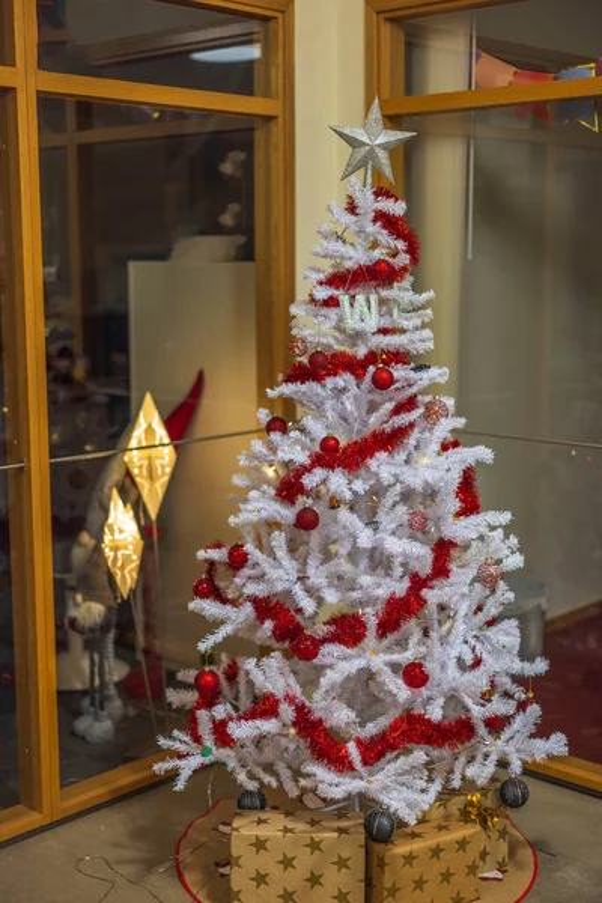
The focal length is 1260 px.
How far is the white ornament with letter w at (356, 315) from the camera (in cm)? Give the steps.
Endpoints: (339, 308), (379, 308)
Real size ≈ 10.9 cm
Size in pixels = 379 - 339 = 40 px
Depth = focal length * real size / size in pixels = 1260 * 10.9 / 40 = 343.4 cm
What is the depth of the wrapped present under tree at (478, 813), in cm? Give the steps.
Endpoints: (495, 780), (495, 872)
Real size ≈ 26.1 cm
Size in pixels = 872 - 780 = 92 px
Depth = focal length * real size / size in pixels = 1260 * 26.1 / 92 = 357.5 cm
